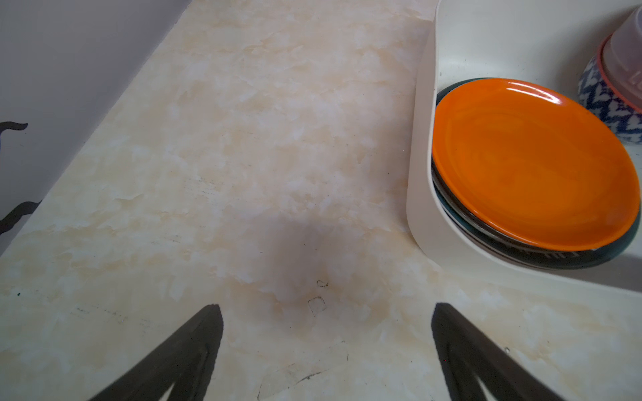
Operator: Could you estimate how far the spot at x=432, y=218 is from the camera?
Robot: 0.140m
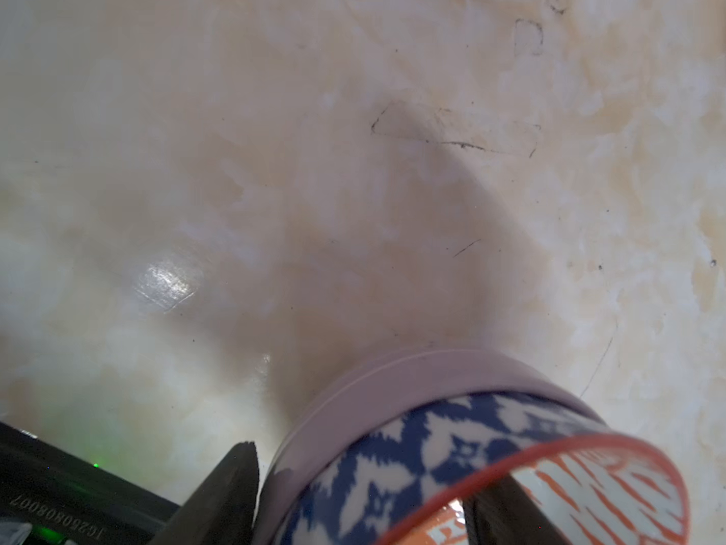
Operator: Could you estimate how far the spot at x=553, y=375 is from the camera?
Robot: 0.169m
